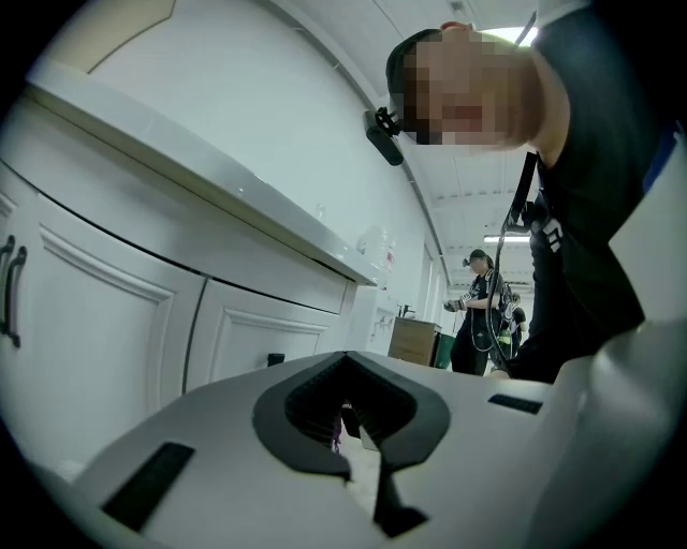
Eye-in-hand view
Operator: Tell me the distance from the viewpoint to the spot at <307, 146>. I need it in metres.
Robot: 0.82
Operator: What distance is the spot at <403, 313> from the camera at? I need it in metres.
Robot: 1.85
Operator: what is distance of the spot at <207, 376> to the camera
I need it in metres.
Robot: 0.17
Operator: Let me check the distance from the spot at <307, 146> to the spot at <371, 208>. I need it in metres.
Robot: 0.76
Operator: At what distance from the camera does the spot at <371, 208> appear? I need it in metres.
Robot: 1.38
